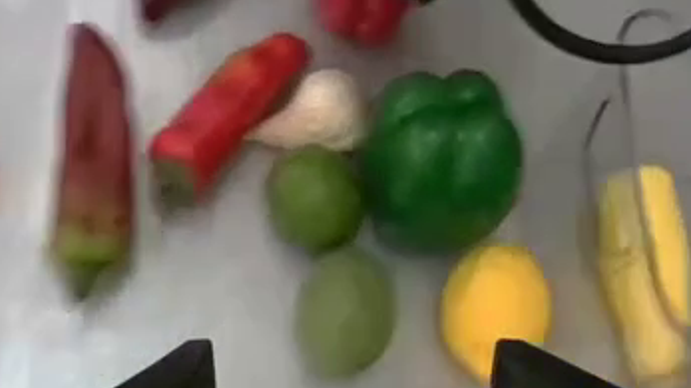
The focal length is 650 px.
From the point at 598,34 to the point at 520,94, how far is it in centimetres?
9.2

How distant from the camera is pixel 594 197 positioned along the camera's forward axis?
39.9 centimetres

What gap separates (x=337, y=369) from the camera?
28.3 centimetres

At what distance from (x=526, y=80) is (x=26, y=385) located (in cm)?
33.9

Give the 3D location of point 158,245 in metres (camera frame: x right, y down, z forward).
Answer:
(-0.092, 0.025, 0.309)

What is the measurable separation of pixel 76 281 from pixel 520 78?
0.30 meters

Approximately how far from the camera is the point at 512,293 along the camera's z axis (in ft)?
0.97

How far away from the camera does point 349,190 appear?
1.011 feet

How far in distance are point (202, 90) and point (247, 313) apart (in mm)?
112

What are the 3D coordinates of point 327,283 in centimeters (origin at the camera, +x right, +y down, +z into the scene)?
(-0.9, 4.0, 28.8)

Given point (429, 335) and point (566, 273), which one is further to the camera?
point (566, 273)

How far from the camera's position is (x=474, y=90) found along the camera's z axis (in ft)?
0.98

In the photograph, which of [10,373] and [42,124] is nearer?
[10,373]

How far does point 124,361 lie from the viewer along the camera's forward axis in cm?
27.9

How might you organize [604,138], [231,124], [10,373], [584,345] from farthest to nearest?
[604,138] > [584,345] > [231,124] > [10,373]

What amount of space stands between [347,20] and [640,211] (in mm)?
184

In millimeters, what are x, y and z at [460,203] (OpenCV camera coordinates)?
(51, 5, 298)

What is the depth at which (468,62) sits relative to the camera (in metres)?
0.42

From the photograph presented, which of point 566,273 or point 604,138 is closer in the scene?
point 566,273

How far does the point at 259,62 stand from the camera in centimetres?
33.8

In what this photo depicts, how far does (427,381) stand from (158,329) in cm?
13.3

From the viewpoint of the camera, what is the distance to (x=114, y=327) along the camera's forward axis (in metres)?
0.28

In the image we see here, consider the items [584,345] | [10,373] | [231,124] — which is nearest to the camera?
[10,373]
